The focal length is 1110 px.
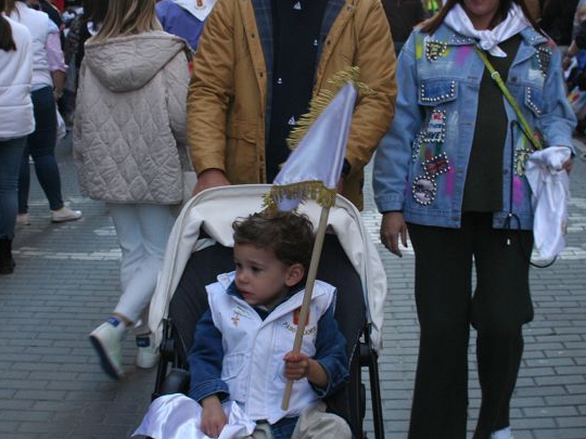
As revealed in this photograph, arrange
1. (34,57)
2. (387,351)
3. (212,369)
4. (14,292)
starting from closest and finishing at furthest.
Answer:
1. (212,369)
2. (387,351)
3. (14,292)
4. (34,57)

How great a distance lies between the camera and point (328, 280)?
3672 millimetres

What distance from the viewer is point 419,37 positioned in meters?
4.06

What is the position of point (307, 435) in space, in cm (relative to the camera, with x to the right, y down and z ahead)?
(4, 60, 310)

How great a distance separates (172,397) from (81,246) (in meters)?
5.29

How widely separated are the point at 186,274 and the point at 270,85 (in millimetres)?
867

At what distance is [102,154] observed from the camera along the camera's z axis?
5.66 meters

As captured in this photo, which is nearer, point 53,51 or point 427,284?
point 427,284

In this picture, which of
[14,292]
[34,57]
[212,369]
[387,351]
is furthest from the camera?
[34,57]

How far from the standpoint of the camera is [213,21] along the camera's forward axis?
4.15 metres

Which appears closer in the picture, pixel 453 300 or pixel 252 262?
pixel 252 262

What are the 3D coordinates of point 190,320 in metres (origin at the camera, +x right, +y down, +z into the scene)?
(-0.33, 0.33, 3.58)

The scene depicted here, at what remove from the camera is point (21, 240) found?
335 inches

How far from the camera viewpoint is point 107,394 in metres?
5.29

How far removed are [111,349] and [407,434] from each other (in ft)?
4.95

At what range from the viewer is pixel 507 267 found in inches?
157

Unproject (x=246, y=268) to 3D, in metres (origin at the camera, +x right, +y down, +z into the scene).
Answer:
(-0.14, 0.15, 3.32)

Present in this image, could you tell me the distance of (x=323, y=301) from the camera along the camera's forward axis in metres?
3.40

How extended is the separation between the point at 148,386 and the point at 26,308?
63.4 inches

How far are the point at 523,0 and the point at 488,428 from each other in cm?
160

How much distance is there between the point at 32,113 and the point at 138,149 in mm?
2273

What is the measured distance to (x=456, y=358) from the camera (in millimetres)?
4112

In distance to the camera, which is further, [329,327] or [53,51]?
[53,51]
